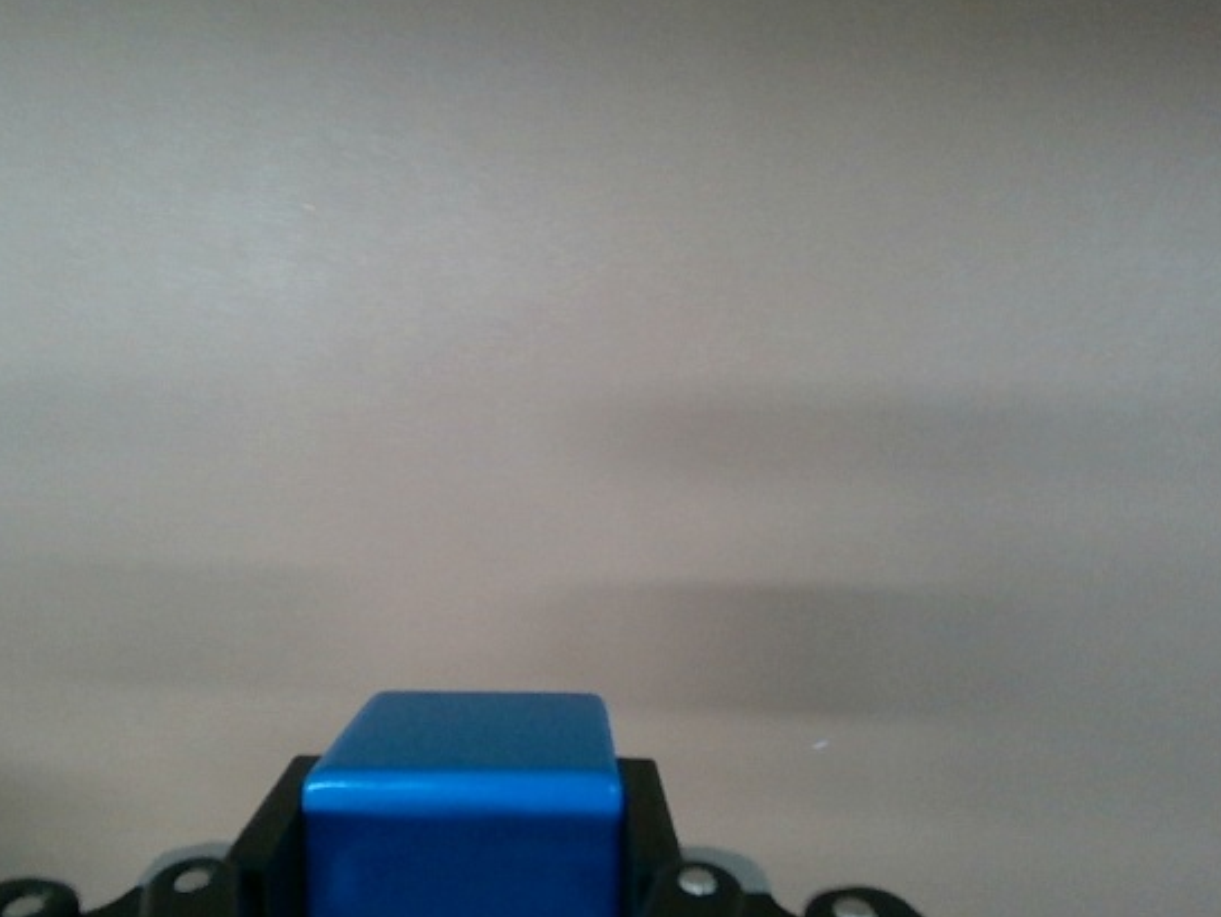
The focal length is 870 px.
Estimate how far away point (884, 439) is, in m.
0.32
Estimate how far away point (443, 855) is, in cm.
12.8
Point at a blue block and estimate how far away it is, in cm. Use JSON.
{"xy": [464, 810], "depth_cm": 12.7}
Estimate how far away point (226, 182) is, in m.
0.33
